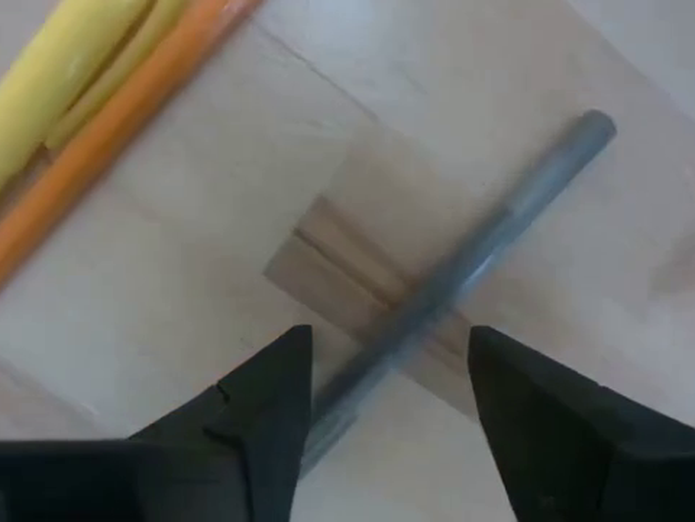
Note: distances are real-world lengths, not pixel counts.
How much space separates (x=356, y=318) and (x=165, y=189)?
0.052 meters

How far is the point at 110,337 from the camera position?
4.25 inches

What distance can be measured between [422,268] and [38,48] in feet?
0.300

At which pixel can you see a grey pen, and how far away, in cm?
(477, 261), 11.0 cm

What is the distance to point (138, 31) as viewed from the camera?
9.6 centimetres

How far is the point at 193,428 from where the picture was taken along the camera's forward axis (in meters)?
0.061

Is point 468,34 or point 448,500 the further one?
point 448,500

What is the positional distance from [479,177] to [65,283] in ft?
0.316

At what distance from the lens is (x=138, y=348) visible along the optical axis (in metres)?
0.109

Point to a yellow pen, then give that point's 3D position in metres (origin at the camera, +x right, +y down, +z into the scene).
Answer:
(13, 100), at (-0.068, -0.032, 0.094)

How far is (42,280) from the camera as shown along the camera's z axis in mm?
105

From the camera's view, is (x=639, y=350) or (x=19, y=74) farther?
(x=639, y=350)

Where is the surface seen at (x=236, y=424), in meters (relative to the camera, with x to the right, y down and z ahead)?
(-0.015, 0.022, 0.062)

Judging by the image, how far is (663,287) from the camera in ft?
0.373

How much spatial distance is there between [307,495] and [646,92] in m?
0.125

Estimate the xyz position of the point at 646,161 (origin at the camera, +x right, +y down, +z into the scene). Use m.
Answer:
(0.069, -0.023, 0.108)

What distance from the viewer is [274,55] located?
0.099 metres

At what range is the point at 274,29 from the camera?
9.8 centimetres
